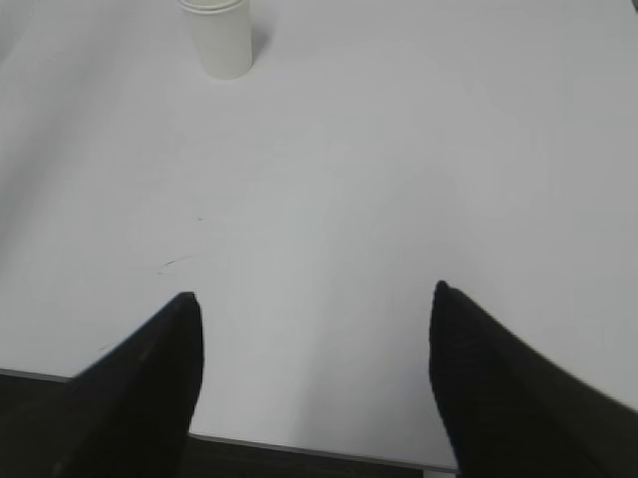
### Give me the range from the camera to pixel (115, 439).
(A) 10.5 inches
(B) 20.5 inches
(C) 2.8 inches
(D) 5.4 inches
(C) 2.8 inches

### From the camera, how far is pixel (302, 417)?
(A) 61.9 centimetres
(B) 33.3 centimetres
(B) 33.3 centimetres

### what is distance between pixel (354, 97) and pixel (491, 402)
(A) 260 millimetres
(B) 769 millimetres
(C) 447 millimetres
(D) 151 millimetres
(C) 447 millimetres

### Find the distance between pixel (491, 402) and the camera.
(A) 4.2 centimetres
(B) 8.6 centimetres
(B) 8.6 centimetres

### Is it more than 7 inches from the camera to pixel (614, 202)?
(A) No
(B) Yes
(B) Yes

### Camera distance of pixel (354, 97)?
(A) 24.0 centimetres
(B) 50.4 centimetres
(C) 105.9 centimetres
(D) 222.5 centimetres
(B) 50.4 centimetres

